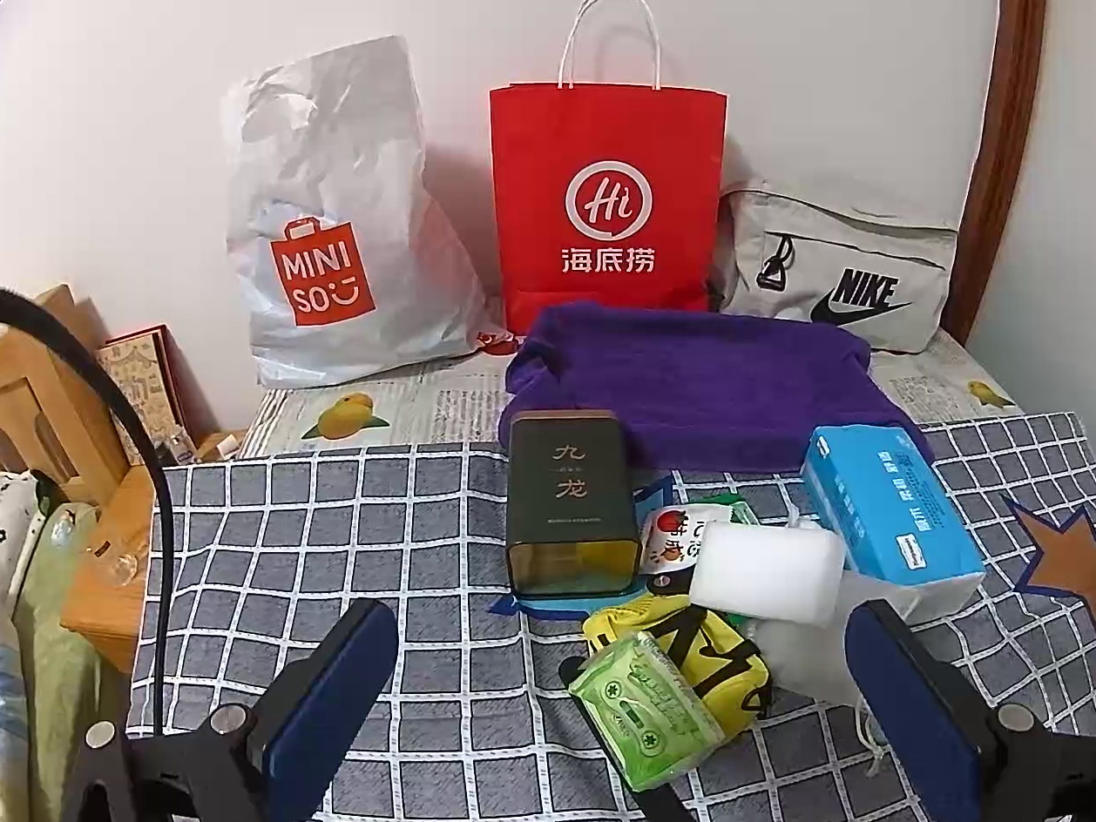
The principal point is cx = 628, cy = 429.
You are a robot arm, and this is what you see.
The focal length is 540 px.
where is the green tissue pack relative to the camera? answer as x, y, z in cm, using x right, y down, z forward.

[1.7, 13.8, 23.8]

